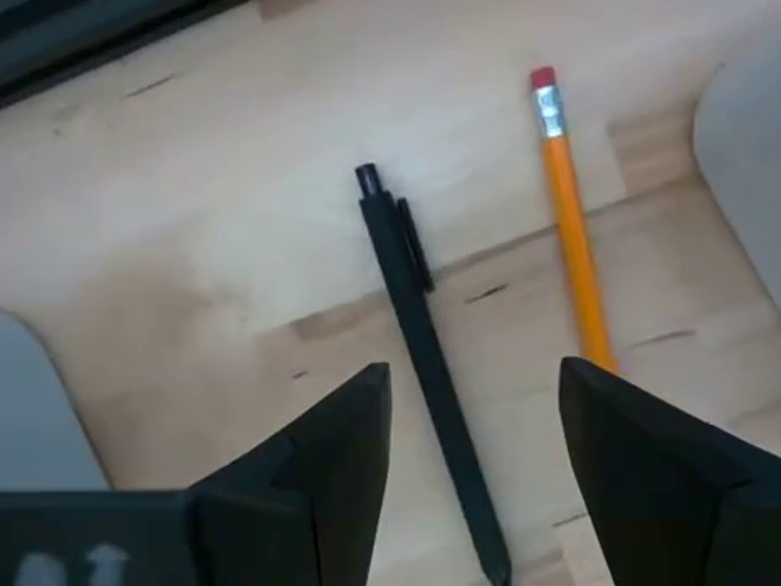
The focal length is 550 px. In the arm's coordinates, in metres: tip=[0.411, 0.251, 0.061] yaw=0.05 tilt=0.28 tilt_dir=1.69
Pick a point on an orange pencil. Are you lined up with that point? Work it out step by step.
Orange pencil: pixel (581, 276)
Spot straight below the gripper: (459, 336)
Gap right in the image ≈ 0.036 m
Gap up in the image ≈ 0.019 m
Image right, in the arm's axes = (cos(yaw), sin(yaw)) = (cos(0.05), sin(0.05)) = (0.999, 0.050)
Image up, in the arm's axes = (-sin(yaw), cos(yaw)) = (-0.050, 0.999)
Move = gap right · image right + gap up · image up = 0.036 · (0.999, 0.050) + 0.019 · (-0.050, 0.999) = (0.035, 0.021) m
New position = tip + move = (0.411, 0.251) + (0.035, 0.021) = (0.446, 0.272) m
Distance to move = √(0.035² + 0.021²) = 0.041 m
Lined up (within 0.02 m)? 0.041 ≥ 0.02, so no
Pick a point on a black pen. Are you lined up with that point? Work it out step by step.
Black pen: pixel (388, 219)
Spot straight below the gripper: (459, 336)
Gap right in the image ≈ -0.021 m
Gap up in the image ≈ 0.036 m
Image right, in the arm's axes = (cos(yaw), sin(yaw)) = (cos(0.05), sin(0.05)) = (0.999, 0.050)
Image up, in the arm's axes = (-sin(yaw), cos(yaw)) = (-0.050, 0.999)
Move = gap right · image right + gap up · image up = -0.021 · (0.999, 0.050) + 0.036 · (-0.050, 0.999) = (-0.023, 0.035) m
New position = tip + move = (0.411, 0.251) + (-0.023, 0.035) = (0.388, 0.286) m
Distance to move = √((-0.023)² + 0.035²) = 0.042 m
Lined up (within 0.02 m)? 0.042 ≥ 0.02, so no
